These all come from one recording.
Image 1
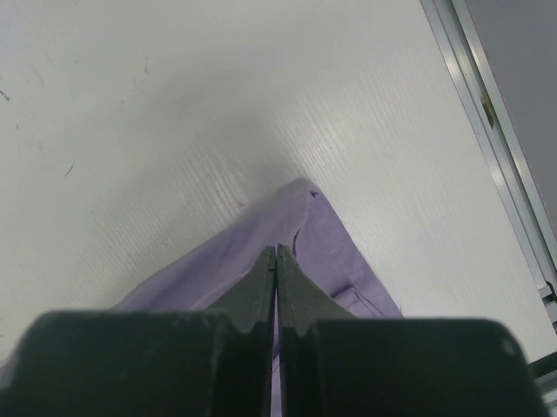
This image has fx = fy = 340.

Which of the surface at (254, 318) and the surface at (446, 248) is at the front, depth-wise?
the surface at (254, 318)

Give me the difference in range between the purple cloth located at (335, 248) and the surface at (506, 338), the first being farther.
24.3 cm

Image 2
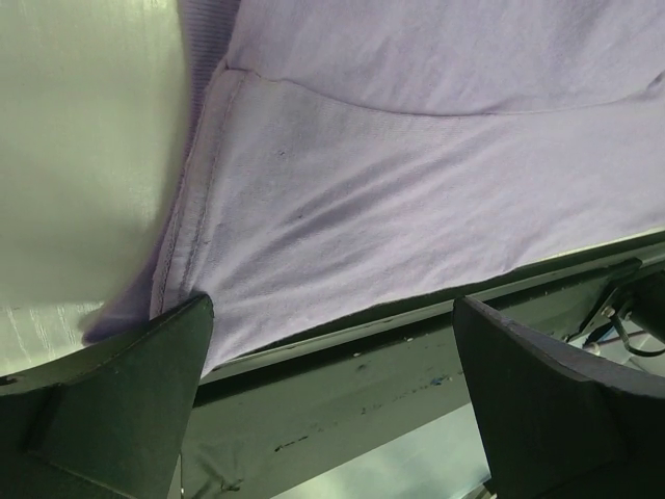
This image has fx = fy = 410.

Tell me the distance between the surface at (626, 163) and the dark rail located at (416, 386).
20.3 cm

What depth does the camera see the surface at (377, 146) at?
14.7 cm

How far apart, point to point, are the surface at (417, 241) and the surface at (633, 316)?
39.7 cm

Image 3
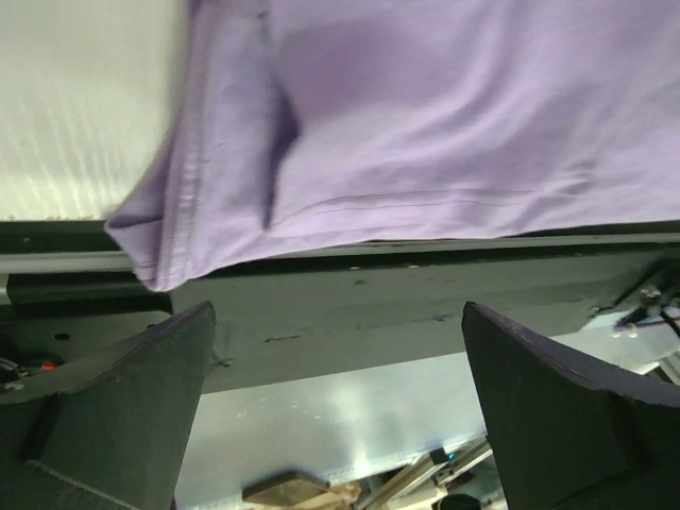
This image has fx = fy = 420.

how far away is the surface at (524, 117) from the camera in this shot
18.8 cm

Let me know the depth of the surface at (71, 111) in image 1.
24.8 cm

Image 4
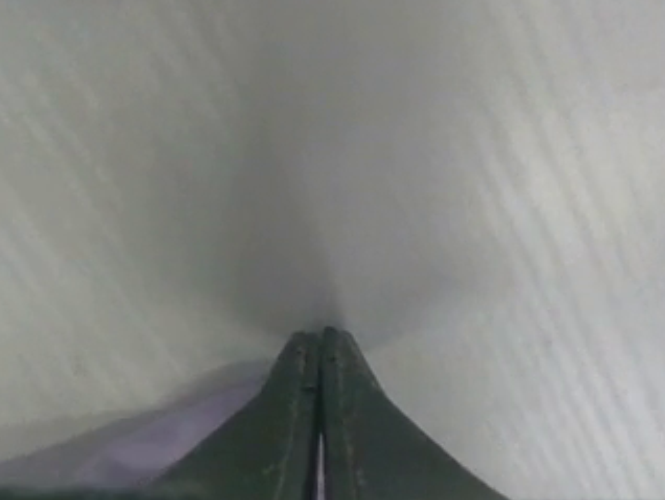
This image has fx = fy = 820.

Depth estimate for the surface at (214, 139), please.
13.4 cm

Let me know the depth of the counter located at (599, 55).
12.4 cm

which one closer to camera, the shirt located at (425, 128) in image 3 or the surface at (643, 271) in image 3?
the shirt located at (425, 128) in image 3

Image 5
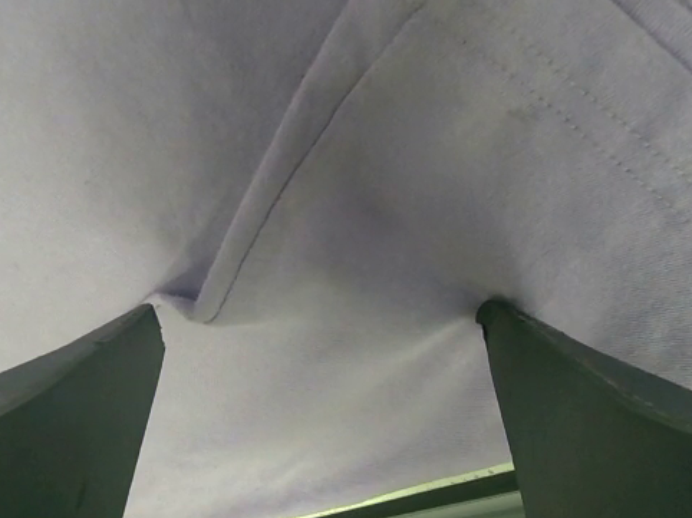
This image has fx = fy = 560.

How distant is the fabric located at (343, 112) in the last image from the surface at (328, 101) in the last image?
0.4 cm

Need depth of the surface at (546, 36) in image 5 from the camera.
10.1 cm

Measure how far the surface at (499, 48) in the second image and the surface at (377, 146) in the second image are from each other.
5.8 cm

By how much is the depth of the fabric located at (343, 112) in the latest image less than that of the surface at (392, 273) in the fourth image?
2.3 cm

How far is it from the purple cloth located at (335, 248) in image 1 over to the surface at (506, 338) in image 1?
24.4 cm

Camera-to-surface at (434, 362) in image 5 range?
16.9 cm

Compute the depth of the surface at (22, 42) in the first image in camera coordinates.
23.7 cm

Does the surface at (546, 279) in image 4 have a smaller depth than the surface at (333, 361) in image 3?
yep

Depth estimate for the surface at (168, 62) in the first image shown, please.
24.2 cm

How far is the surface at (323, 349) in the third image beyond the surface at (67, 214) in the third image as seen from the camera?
15.0 cm

